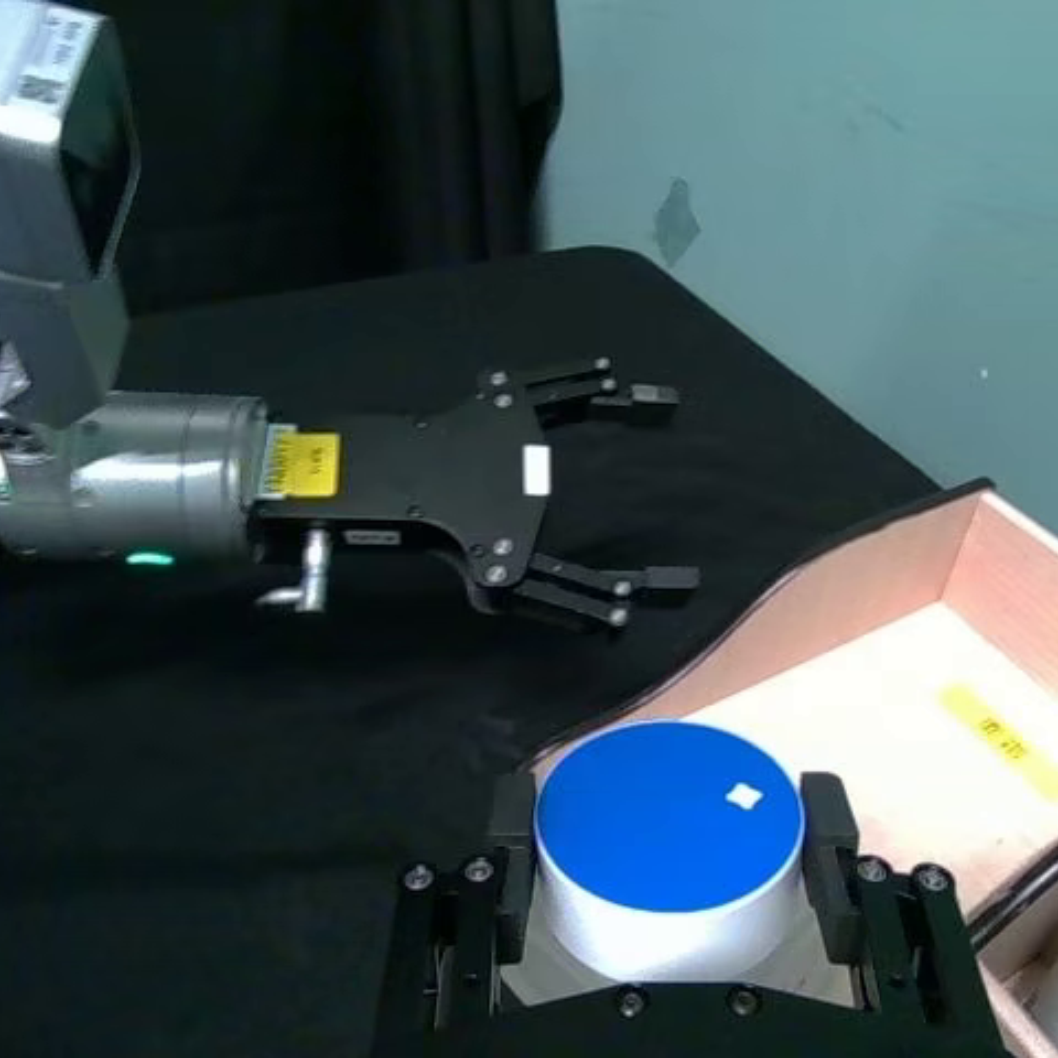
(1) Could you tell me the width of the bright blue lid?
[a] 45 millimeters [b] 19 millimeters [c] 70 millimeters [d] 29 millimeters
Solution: [a]
